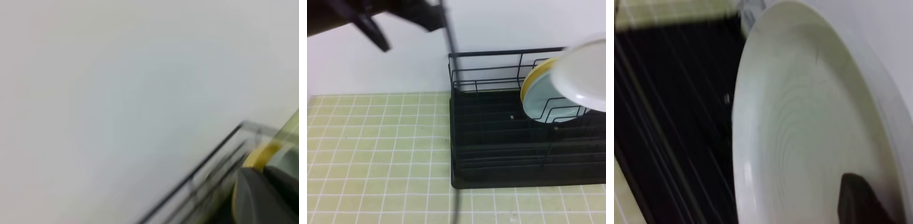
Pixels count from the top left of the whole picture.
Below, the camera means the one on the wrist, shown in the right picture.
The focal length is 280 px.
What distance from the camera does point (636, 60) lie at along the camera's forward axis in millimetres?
469

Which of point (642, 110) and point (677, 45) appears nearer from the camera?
point (642, 110)

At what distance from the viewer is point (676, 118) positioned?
47.4 centimetres

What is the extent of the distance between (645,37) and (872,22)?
0.36 metres

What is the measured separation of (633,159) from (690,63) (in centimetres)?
21.1

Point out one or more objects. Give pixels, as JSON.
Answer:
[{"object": "plate", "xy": [810, 116]}]

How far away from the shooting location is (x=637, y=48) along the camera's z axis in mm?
479

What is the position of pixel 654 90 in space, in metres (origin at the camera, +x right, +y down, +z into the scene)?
(-0.171, -0.049, 0.470)

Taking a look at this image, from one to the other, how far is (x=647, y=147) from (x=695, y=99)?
0.13 meters

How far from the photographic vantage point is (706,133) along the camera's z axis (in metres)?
0.50

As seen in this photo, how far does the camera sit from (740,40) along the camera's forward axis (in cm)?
58.3

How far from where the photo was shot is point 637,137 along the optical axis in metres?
0.42

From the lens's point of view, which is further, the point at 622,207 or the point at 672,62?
the point at 672,62

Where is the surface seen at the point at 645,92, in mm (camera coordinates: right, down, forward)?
(-180, -45, 459)

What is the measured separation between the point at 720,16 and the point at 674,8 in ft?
0.30

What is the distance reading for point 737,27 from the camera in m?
0.57

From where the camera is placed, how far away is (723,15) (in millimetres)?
584

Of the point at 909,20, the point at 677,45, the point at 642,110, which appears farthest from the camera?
the point at 677,45
